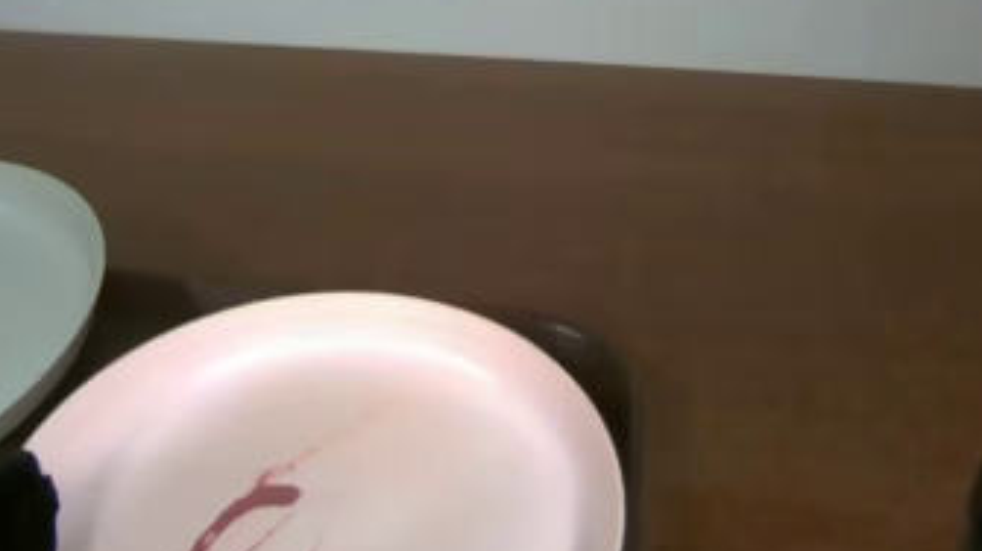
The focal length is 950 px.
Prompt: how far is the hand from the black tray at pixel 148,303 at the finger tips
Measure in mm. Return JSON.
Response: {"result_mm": 339}

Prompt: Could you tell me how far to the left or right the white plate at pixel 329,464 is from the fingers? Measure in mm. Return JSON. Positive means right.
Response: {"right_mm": -59}

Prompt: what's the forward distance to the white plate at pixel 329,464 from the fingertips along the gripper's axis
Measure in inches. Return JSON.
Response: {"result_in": 7}

